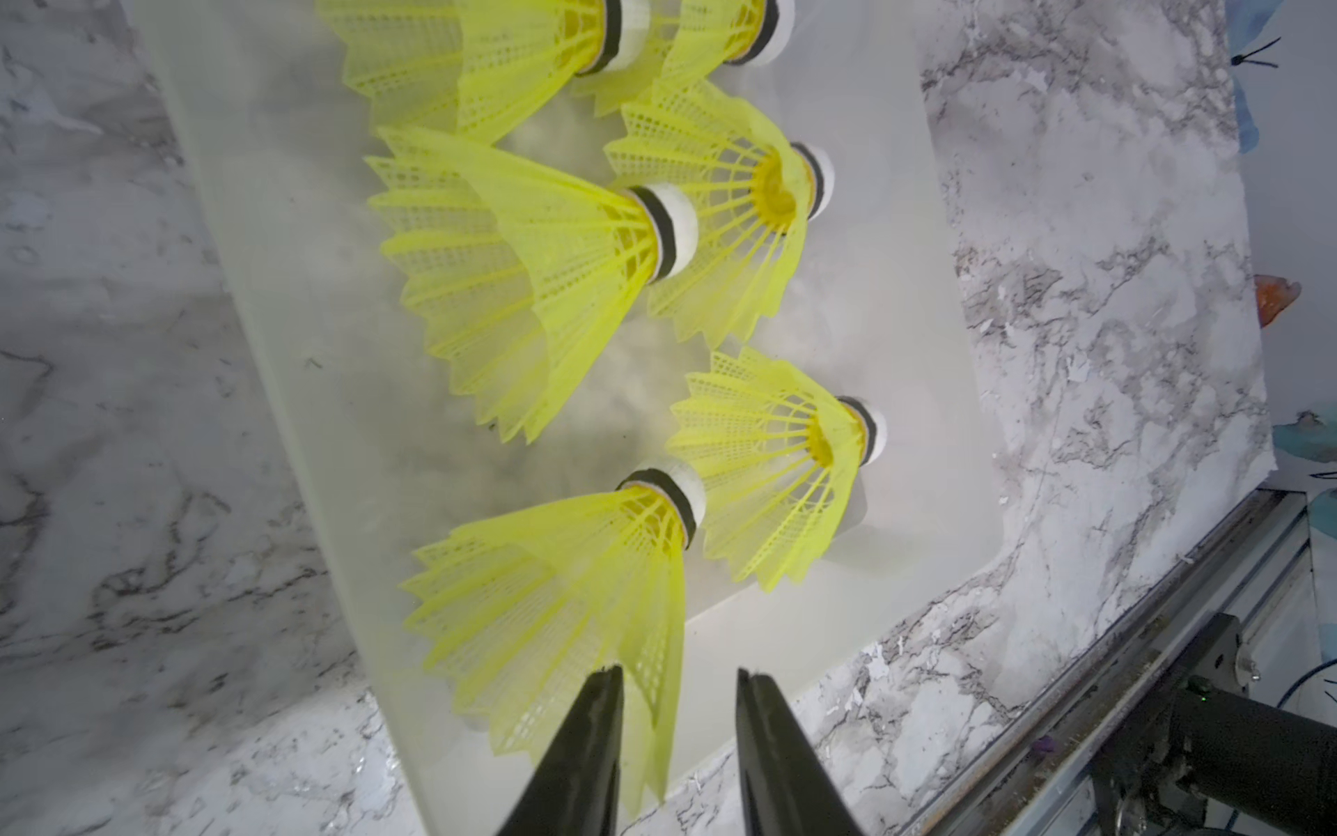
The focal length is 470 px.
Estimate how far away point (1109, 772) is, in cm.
27.3
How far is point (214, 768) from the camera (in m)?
0.110
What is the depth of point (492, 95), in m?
0.106
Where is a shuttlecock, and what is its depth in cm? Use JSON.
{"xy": [777, 442], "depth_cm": 14.5}
